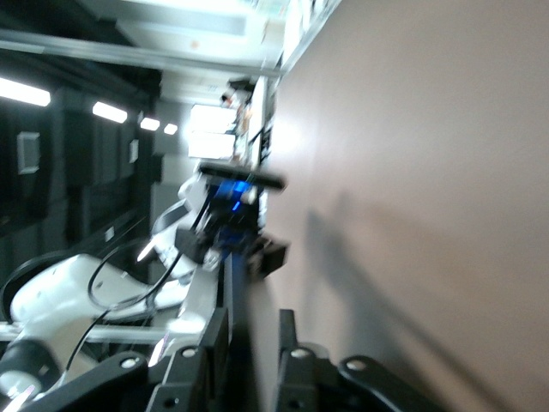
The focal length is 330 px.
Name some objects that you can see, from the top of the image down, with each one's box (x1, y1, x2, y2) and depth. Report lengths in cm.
1. metal frame bar: [281, 0, 342, 74]; 68.7 cm
2. metal frame bar: [222, 252, 260, 412]; 12.9 cm

